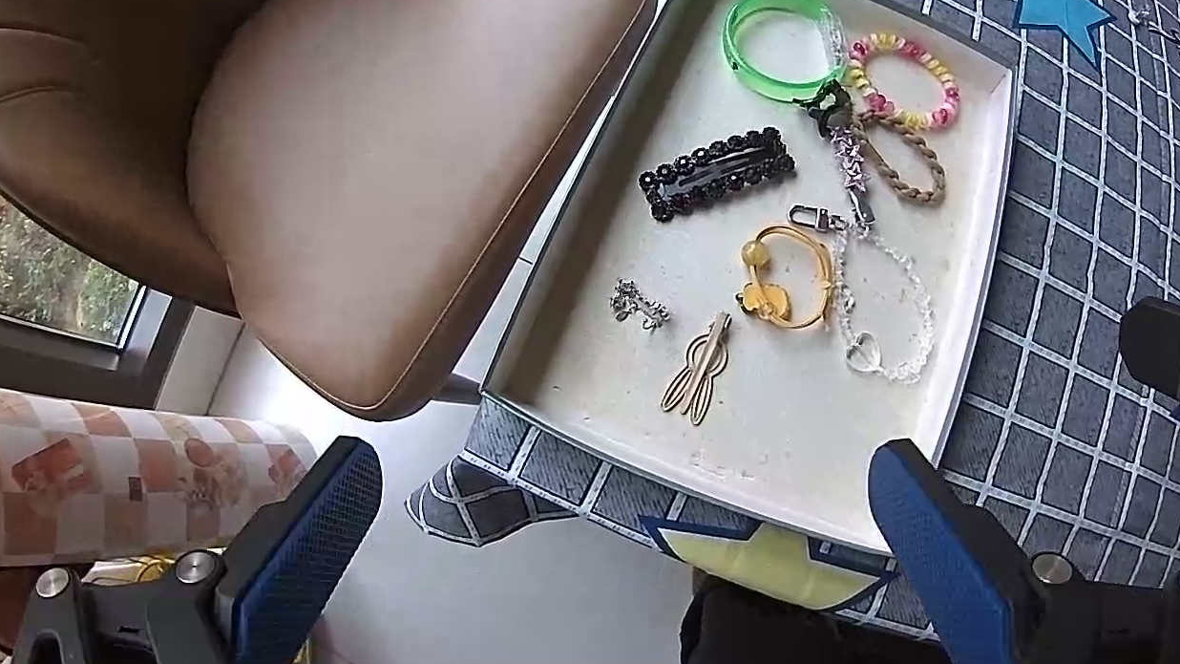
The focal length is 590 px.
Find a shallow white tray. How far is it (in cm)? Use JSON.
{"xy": [981, 232], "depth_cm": 28.0}
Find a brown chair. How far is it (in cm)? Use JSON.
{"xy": [284, 51], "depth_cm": 50.7}
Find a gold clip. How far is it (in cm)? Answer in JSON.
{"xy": [700, 371], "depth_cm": 28.2}
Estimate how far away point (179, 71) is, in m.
0.471
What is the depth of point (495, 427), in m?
0.284
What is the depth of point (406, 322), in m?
0.426
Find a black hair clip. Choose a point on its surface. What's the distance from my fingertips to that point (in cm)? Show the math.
Where the fingertips would meet: pixel (623, 427), depth ~ 13.1 cm
Black hair clip: pixel (719, 175), depth ~ 30.0 cm
Forward = object depth - fingertip depth = 30.0 - 13.1 = 16.9 cm
Right of the fingertips ~ 4.9 cm
Down from the fingertips ~ -8.6 cm
Total distance = sqrt(forward**2 + right**2 + down**2) = sqrt(16.9**2 + 4.9**2 + (-8.6)**2) = 19.6 cm
